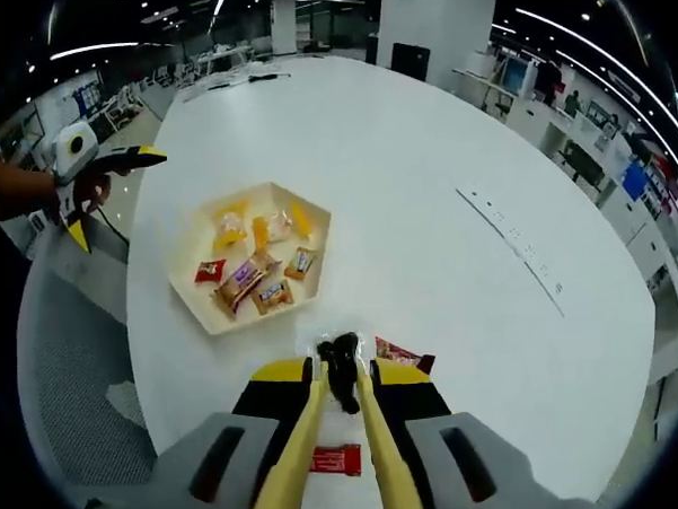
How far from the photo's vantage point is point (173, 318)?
0.24m

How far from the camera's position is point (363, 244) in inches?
12.12

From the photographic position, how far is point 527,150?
0.56 meters

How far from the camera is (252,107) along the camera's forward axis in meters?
0.61

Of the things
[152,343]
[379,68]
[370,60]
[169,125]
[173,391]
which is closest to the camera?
[173,391]

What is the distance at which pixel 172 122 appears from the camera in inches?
24.68

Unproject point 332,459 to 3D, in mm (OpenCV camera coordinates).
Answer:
(-7, 182, 153)

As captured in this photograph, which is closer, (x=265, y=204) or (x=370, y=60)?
(x=265, y=204)

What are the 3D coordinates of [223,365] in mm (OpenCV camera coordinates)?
(-122, 117, 213)

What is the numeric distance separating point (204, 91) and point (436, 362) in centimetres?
133.0

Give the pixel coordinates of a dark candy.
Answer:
(344,370)

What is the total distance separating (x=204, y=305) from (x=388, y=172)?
360mm

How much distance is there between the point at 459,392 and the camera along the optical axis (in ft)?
0.65

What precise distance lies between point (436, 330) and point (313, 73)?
3.876 ft

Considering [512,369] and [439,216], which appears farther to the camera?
[439,216]

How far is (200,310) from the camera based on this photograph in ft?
0.76

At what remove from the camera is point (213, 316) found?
236 millimetres

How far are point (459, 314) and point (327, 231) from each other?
0.608 feet
